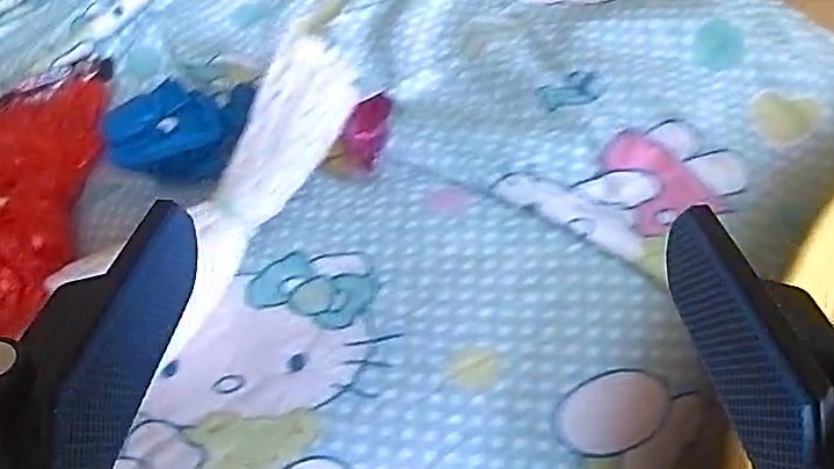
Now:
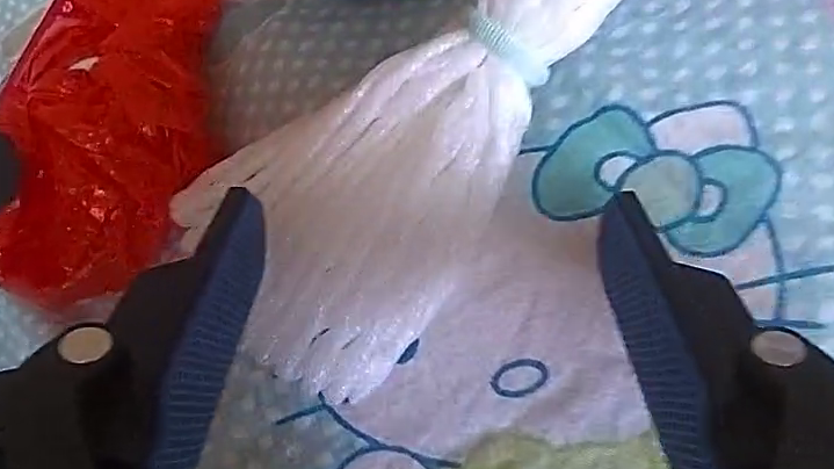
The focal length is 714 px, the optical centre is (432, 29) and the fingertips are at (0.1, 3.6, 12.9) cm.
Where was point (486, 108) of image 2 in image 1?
[219, 246]
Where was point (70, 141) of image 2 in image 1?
out of view
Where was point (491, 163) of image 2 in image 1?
[220, 276]
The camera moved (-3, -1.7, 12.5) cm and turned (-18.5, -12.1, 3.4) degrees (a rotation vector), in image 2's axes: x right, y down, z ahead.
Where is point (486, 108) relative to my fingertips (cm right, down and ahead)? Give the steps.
In image 1: (219, 246)
Lens distortion: too large to triangulate
Depth by eye ≈ 12.6 cm
Right of the camera = (x − centre x) × depth ÷ focal length = (486 − 432) × 12.6 ÷ 714 = 1.0 cm
Down from the camera = (y − centre y) × depth ÷ focal length = (108 − 29) × 12.6 ÷ 714 = 1.4 cm
From the fingertips = (right, down, depth) − fingertips = (1.0, 1.4, 12.6) − (0.1, 3.6, 12.9) = (0.9, -2.2, -0.3) cm
Is that point where the fingertips would close? no
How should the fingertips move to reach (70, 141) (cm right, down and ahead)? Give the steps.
In image 1: out of view, so can't triangulate
Depth by eye ≈ 14.7 cm
Right of the camera ≈ -8.3 cm
Down from the camera ≈ 2.5 cm
From the fingertips = (right, down, depth) − fingertips = (-8.3, 2.5, 14.7) − (0.1, 3.6, 12.9) = (-8.4, -1.1, 1.8) cm
Is that point where the fingertips would close? no
